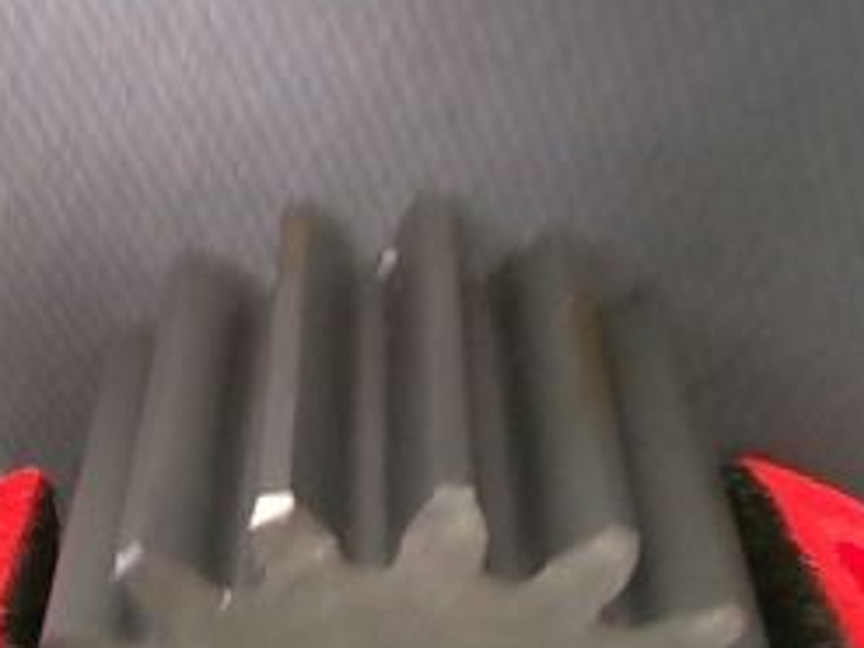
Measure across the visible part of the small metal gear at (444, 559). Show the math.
Physical size ≈ 3.8 cm
Edge pixels: (53, 592), (736, 536)
Size in the image = √((736 − 53)² + (592 − 536)²) = 685 px
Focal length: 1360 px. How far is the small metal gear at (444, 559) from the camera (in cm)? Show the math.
Depth = focal length × physical size / size in the image = 1360 × 3.8 / 685 = 7.5 cm
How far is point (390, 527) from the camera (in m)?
0.070
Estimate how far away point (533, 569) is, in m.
0.070
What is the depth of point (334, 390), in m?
0.076
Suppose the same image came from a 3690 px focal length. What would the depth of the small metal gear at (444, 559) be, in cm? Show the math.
Depth = focal length × physical size / size in the image = 3690 × 3.8 / 685 = 20.5 cm
